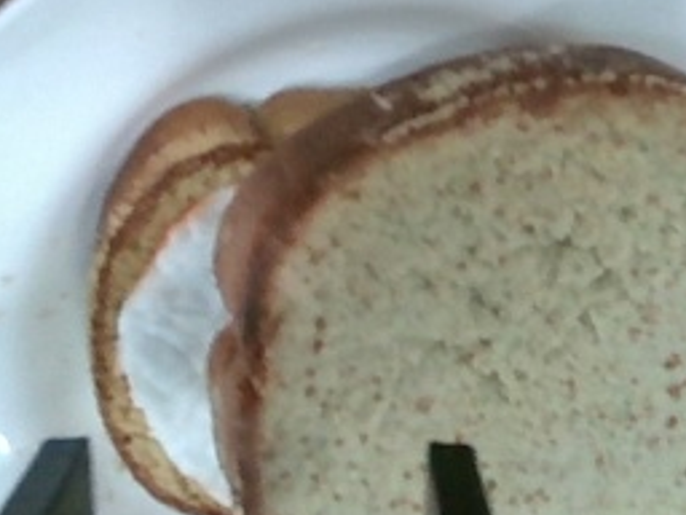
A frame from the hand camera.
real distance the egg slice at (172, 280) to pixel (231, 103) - 3.7 cm
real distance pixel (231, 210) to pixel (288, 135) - 1.6 cm
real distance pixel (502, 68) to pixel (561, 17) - 3.6 cm
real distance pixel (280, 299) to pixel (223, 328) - 2.7 cm
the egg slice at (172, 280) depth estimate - 20.2 cm
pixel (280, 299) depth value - 17.3 cm
